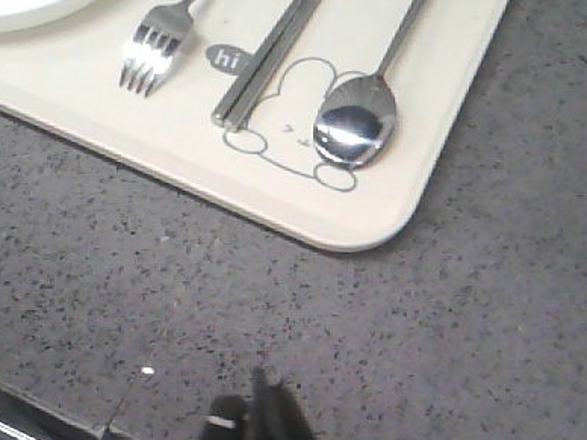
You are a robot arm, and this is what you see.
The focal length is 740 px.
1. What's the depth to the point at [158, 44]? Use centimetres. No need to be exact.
37 cm
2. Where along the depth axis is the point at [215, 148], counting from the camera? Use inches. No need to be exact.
14 in
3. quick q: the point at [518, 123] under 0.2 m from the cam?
No
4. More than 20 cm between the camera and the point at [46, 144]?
Yes
